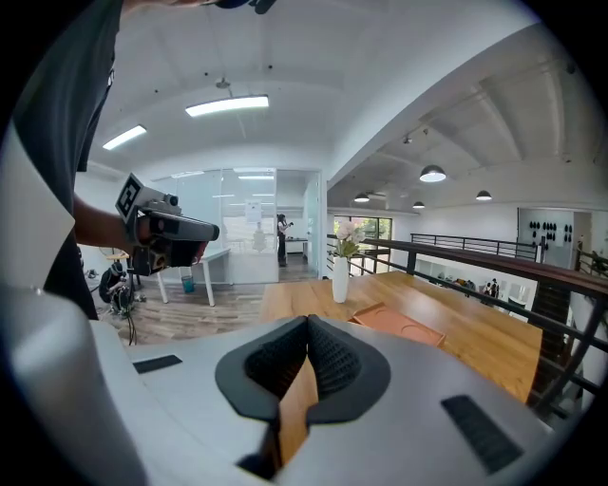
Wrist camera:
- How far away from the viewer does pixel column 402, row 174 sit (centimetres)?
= 504.9
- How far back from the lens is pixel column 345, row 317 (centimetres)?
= 53.1
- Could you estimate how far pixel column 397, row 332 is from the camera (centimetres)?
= 32.3
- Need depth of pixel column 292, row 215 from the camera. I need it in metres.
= 5.280
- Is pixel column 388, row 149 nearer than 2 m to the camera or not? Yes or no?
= no
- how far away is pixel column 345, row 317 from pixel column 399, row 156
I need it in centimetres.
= 550.4
